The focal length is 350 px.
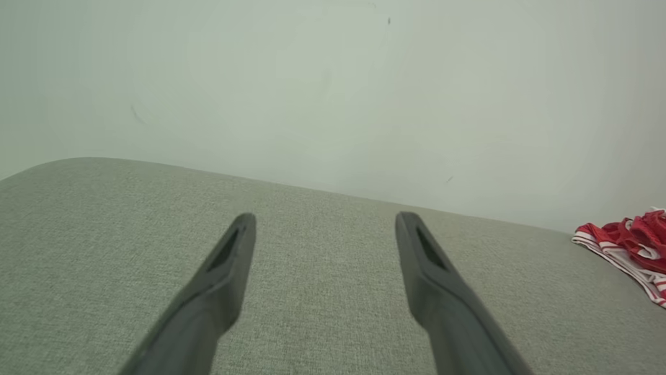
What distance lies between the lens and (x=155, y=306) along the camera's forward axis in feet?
0.734

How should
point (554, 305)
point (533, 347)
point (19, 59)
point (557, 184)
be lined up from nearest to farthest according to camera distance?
point (533, 347) < point (554, 305) < point (19, 59) < point (557, 184)

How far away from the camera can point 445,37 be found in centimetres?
53.4

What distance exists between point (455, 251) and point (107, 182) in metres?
0.373

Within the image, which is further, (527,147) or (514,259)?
(527,147)

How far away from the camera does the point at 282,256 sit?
0.294 meters

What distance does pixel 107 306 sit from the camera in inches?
8.55

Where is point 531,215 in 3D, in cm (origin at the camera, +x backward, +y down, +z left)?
(-65.7, 5.2, -36.6)

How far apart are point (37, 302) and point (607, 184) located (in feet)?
2.671

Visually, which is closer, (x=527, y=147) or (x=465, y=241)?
(x=465, y=241)

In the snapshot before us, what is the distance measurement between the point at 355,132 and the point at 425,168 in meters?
0.138

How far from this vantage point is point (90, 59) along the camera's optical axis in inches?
20.11

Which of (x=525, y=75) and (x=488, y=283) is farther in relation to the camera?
(x=525, y=75)

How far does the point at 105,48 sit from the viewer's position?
507 millimetres

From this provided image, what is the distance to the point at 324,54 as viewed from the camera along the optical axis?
0.531 m

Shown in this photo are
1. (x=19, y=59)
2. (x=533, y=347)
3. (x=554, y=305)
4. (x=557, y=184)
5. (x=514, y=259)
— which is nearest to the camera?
(x=533, y=347)

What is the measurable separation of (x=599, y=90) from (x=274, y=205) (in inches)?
22.29

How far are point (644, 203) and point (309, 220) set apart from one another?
679 millimetres

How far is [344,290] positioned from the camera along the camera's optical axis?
0.889ft

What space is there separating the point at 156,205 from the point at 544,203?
640mm

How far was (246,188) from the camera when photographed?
0.406 metres

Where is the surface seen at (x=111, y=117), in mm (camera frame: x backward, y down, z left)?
(-543, -111, 353)

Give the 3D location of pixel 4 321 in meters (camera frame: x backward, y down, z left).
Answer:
(-0.193, 0.080, 0.195)
